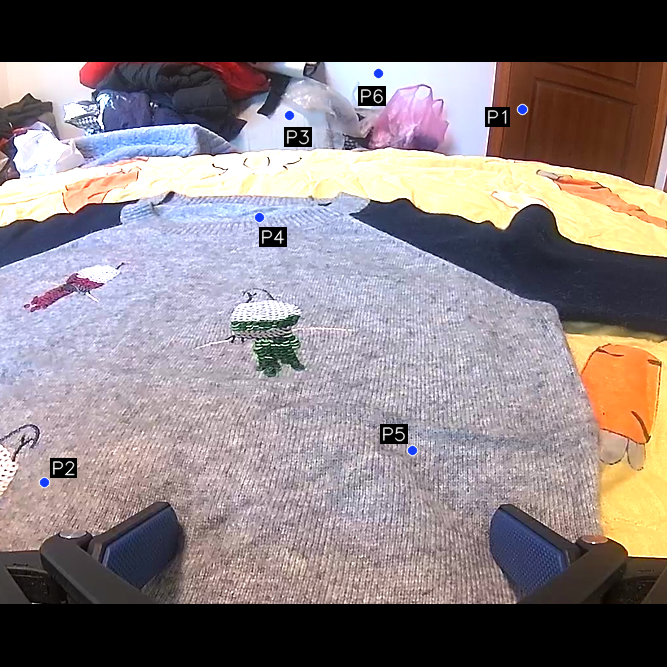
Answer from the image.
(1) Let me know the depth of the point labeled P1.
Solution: ~194.4 cm
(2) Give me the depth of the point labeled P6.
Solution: ~198.2 cm
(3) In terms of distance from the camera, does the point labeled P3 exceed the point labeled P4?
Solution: Yes
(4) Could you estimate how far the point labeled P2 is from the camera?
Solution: ~14.4 cm
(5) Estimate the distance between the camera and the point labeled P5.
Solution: ~16.2 cm
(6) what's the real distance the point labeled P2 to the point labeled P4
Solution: ~27.4 cm
